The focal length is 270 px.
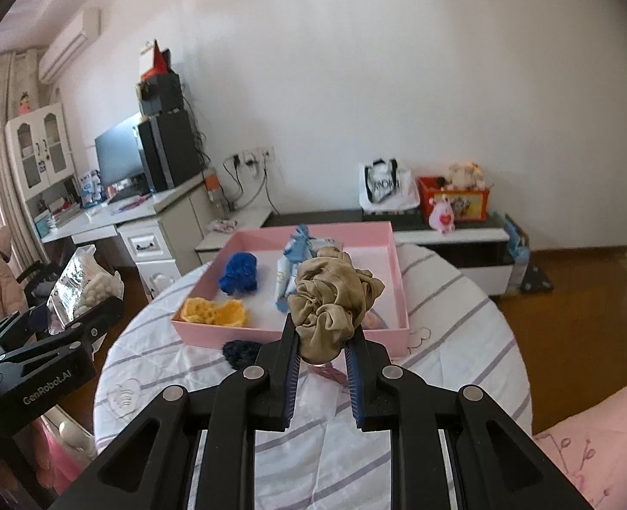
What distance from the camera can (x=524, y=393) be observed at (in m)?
0.184

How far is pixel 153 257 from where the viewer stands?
1149 millimetres

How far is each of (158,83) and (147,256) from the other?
0.890 meters

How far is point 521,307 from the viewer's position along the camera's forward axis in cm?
113.3

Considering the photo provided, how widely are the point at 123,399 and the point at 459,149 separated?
63.23 inches

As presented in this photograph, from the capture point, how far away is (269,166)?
141.7 centimetres

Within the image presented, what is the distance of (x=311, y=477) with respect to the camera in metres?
0.172

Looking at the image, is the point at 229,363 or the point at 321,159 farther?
the point at 321,159

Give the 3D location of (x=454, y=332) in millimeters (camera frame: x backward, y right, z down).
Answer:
(-282, 171, 95)

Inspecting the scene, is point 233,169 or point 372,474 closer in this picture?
point 372,474

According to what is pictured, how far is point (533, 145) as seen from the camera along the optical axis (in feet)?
3.495

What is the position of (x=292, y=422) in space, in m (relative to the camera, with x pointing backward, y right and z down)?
(-0.224, -0.022, 0.165)

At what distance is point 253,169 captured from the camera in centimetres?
143.5

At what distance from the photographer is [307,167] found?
1.396 m

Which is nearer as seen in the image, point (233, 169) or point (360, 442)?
point (360, 442)

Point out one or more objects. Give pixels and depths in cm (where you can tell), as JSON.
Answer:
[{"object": "blue-white packet", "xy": [291, 271]}, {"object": "low cabinet", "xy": [452, 235], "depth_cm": 109.4}, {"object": "pink tray", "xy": [266, 334], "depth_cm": 28.0}, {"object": "beige scrunchie", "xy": [333, 296], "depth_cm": 10.6}]

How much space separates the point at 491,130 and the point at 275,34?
4.170ft

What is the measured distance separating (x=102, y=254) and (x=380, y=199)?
2.625 metres
